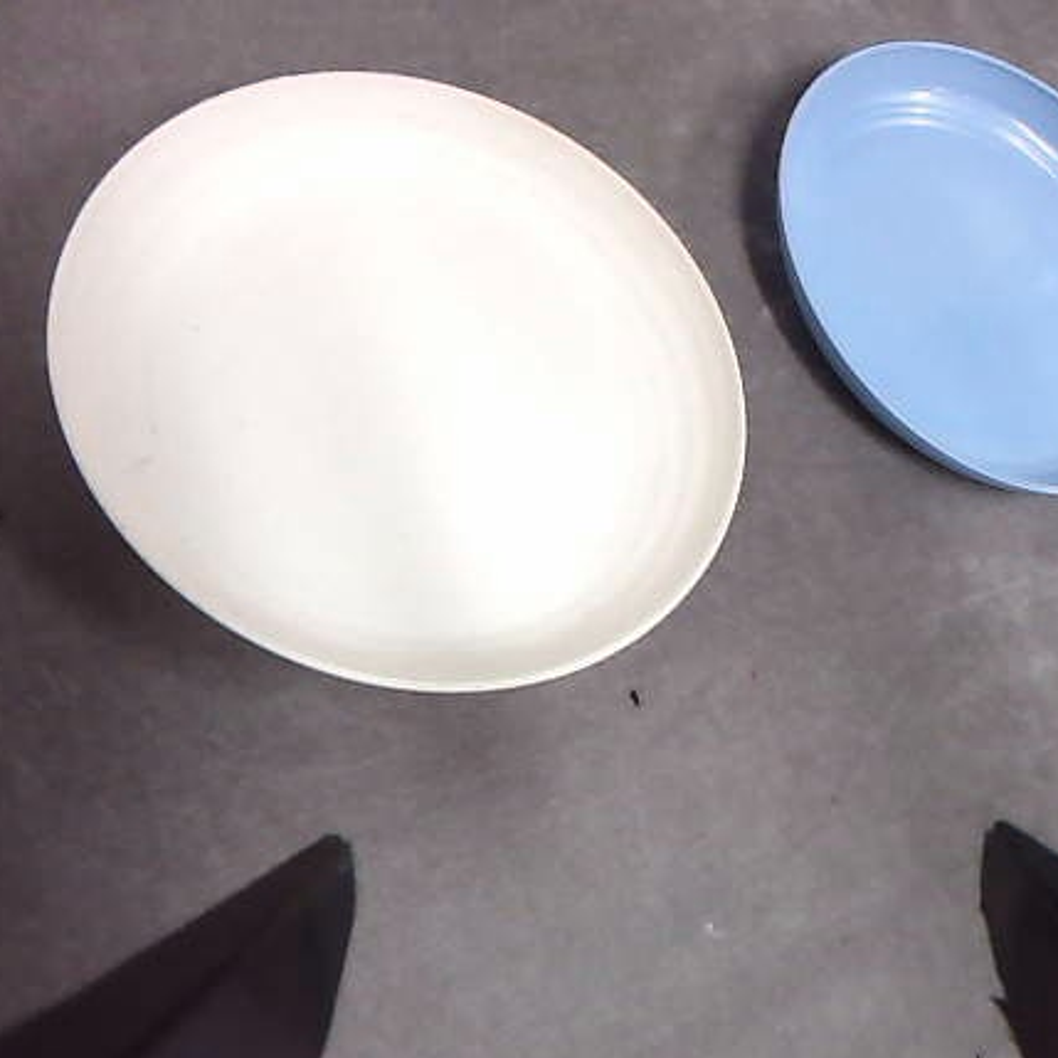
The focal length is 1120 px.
<question>If the robot picked up the round matte white plate at <398, 381>, which horizontal direction would it need to carry it to reach the blue plate at <990, 270>? Answer in JSON.</question>
<answer>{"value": "right"}</answer>
<question>Is the width of the round matte white plate at <398, 381> too great for fingers that open to 10 centimeters? Answer in JSON.</question>
<answer>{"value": true}</answer>
